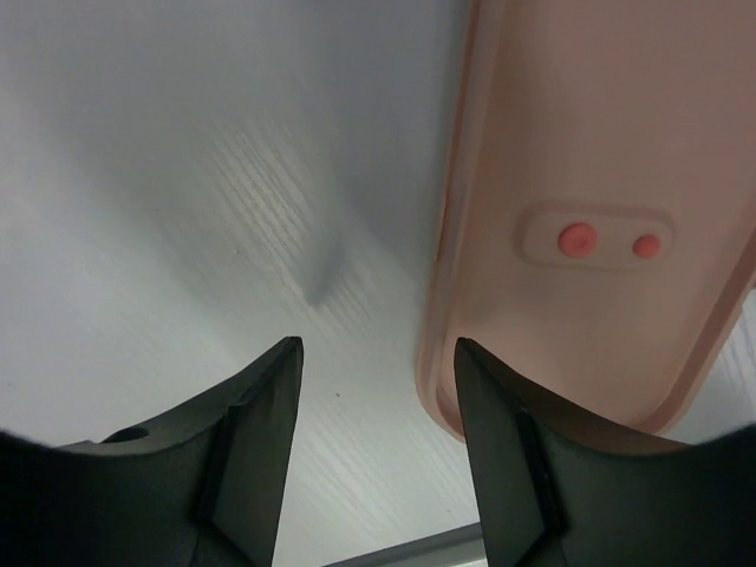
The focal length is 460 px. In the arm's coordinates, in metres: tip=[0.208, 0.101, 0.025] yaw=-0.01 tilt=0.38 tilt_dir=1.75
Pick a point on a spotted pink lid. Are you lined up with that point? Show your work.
Spotted pink lid: at (591, 236)
Where the gripper would land: (381, 319)
Error right in the picture ≈ 0.066 m
Error up in the picture ≈ 0.034 m
Picture right, in the arm's axes = (cos(yaw), sin(yaw)) = (cos(-0.01), sin(-0.01)) = (1.000, -0.010)
Picture up, in the arm's axes = (-sin(yaw), cos(yaw)) = (0.010, 1.000)
Move = error right × picture right + error up × picture up = 0.066 × (1.000, -0.010) + 0.034 × (0.010, 1.000) = (0.066, 0.033) m
Target = tip + move = (0.208, 0.101) + (0.066, 0.033) = (0.274, 0.134) m
Length of the move = √(0.066² + 0.033²) = 0.074 m
Lined up (within 0.02 m)? 0.074 ≥ 0.02, so no
